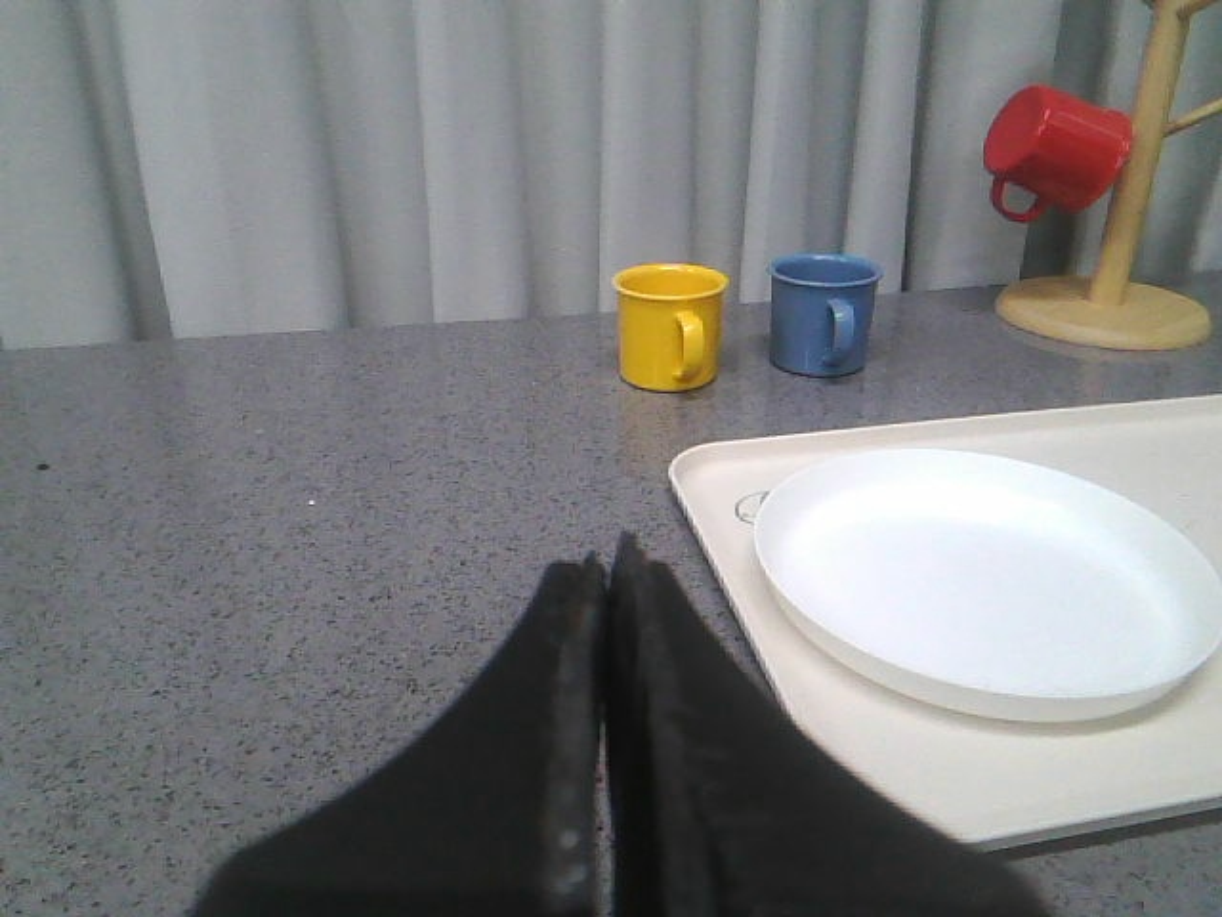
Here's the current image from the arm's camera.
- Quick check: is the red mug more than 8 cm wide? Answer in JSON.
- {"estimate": true}
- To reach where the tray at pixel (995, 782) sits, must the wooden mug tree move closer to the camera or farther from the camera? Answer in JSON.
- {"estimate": "closer"}
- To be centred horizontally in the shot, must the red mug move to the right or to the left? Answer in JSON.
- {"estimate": "left"}
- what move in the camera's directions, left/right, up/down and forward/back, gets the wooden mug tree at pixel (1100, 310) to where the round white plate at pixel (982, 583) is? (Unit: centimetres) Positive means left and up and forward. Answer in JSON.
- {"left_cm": 21.6, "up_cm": -15.7, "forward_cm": -31.7}
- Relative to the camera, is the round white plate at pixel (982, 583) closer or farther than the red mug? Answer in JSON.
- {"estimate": "closer"}
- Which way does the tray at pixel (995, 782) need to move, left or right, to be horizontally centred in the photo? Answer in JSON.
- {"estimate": "left"}
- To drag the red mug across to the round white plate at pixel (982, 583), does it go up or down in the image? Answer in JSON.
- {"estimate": "down"}
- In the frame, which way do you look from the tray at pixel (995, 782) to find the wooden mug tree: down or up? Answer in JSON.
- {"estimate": "up"}
